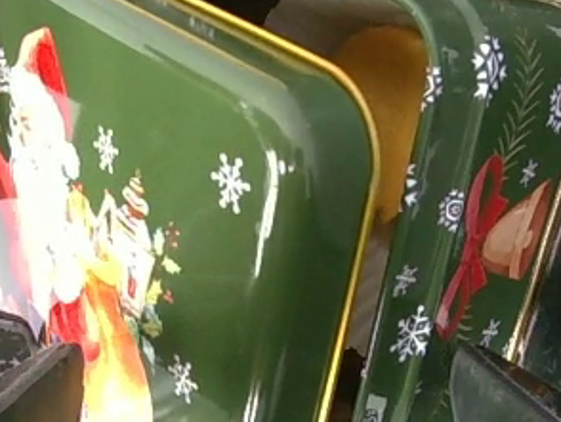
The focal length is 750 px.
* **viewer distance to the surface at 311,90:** 11 centimeters
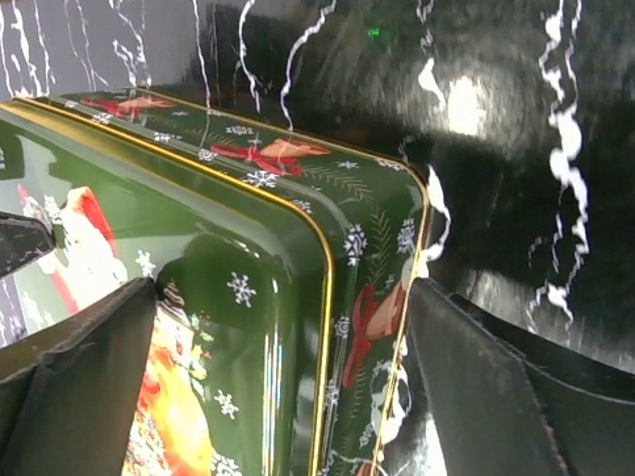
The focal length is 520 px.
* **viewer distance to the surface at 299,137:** 18 centimeters
